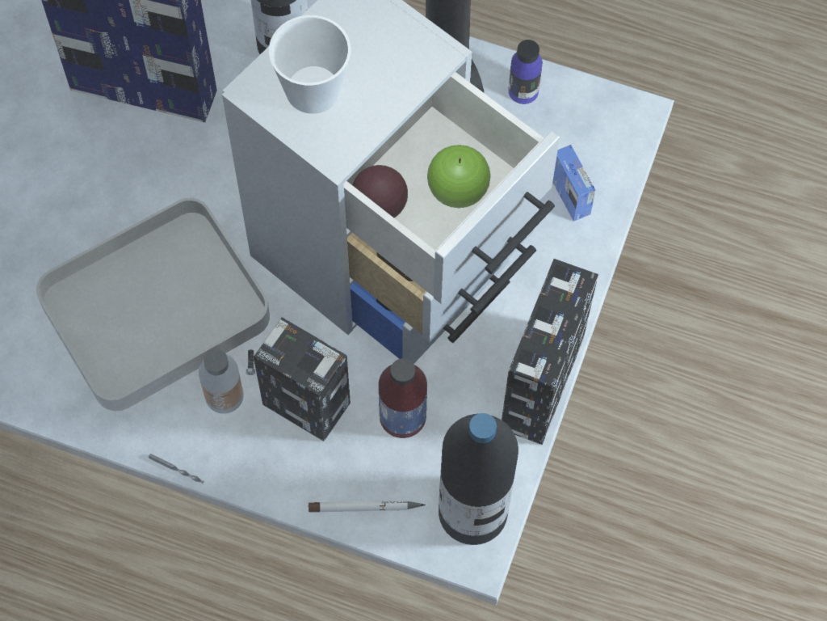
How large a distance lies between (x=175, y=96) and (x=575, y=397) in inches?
35.95

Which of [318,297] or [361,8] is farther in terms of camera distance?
[318,297]

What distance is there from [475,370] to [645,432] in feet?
2.291

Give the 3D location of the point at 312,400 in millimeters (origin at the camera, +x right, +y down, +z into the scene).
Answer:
(-123, 110, 2216)

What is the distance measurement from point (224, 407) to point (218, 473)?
85 millimetres

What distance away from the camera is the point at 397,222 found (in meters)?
2.034

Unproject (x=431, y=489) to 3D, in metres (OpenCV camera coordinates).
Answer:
(0.023, 0.227, 2.311)

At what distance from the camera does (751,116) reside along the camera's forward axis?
3.238m

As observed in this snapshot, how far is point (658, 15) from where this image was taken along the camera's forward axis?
3.323 meters

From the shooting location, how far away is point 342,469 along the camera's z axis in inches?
91.37

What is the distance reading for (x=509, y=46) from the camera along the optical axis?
329.5cm

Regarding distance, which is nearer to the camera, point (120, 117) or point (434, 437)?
point (434, 437)

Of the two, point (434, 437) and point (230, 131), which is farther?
point (434, 437)

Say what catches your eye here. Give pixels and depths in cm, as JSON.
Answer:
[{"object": "bottle", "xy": [476, 478], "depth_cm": 206.2}, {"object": "box", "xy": [573, 183], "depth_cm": 240.6}]

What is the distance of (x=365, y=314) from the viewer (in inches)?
91.99

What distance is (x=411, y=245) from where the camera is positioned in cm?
203.6

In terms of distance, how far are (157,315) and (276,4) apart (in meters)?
0.443

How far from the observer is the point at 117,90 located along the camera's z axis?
8.223ft
